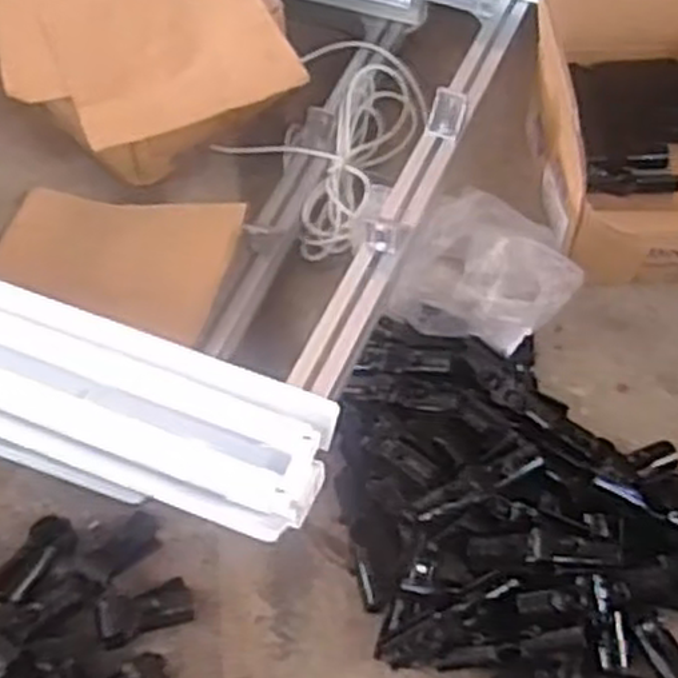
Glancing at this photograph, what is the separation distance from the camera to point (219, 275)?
39.25 inches

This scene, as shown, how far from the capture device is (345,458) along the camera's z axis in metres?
0.95

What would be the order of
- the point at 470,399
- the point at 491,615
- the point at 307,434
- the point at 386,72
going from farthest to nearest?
1. the point at 386,72
2. the point at 470,399
3. the point at 491,615
4. the point at 307,434

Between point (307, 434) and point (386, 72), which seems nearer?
point (307, 434)

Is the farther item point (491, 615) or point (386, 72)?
point (386, 72)

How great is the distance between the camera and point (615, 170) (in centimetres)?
104.1

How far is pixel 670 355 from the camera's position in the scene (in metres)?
1.03

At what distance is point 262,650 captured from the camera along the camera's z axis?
858mm

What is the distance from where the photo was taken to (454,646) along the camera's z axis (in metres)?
0.81

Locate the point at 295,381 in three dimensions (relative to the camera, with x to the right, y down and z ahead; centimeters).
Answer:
(-3.6, 3.5, 84.3)

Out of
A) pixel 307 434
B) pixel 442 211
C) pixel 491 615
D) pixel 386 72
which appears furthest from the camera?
pixel 386 72

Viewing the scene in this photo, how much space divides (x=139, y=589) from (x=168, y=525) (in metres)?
0.06

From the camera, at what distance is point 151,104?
1.09 meters

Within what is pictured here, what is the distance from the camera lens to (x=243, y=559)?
2.953 ft

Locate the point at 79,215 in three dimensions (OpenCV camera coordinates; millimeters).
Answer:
(-290, -141, 1087)

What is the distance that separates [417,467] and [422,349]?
0.12m

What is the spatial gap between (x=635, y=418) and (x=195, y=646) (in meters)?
0.48

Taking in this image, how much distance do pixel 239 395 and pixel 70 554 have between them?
0.23 meters

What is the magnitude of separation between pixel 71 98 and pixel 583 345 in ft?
2.11

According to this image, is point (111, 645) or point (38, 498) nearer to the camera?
point (111, 645)

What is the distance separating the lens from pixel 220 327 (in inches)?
39.63

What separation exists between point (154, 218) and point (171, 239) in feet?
0.12

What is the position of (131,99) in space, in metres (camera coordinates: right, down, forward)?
(-0.238, -0.277, 1.093)
